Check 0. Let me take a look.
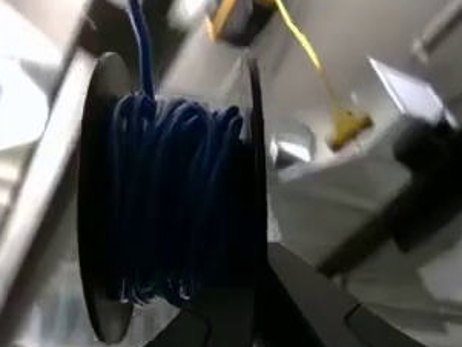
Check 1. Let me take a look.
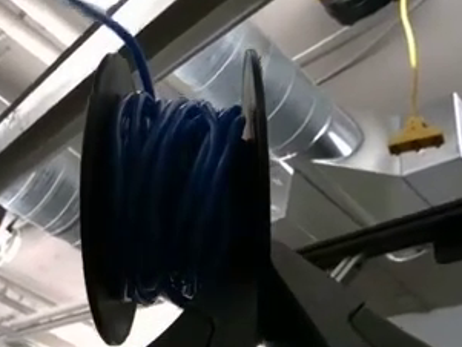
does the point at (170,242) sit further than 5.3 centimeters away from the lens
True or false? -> True.
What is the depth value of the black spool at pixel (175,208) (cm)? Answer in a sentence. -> By my estimate, the black spool at pixel (175,208) is 11.1 centimeters from the camera.
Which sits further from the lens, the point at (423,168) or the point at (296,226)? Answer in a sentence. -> Of the point at (296,226) and the point at (423,168), the camera is farther from the point at (296,226).
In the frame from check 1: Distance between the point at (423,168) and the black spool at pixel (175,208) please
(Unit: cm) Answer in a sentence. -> The actual distance between the point at (423,168) and the black spool at pixel (175,208) is close to 174.2 centimeters.
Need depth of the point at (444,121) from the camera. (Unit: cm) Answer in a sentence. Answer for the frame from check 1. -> The camera's distance to the point at (444,121) comes out to 175.3 centimeters.
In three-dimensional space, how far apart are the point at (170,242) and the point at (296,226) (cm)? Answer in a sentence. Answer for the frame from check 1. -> From the point at (170,242) to the point at (296,226) it is 207.4 centimeters.
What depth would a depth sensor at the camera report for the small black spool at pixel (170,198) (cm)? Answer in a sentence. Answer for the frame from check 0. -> Along the camera's viewing axis, the small black spool at pixel (170,198) is 11.2 centimeters out.
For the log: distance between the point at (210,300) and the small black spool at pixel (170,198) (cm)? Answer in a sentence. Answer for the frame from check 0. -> In the real scene, the point at (210,300) and the small black spool at pixel (170,198) are separated by 4.0 centimeters, point to point.
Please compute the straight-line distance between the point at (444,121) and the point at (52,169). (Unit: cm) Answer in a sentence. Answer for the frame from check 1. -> The Euclidean distance from the point at (444,121) to the point at (52,169) measures 180.8 centimeters.
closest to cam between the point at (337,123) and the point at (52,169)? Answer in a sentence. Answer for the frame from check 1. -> Between the point at (52,169) and the point at (337,123), the nearer to the camera turns out to be the point at (337,123).
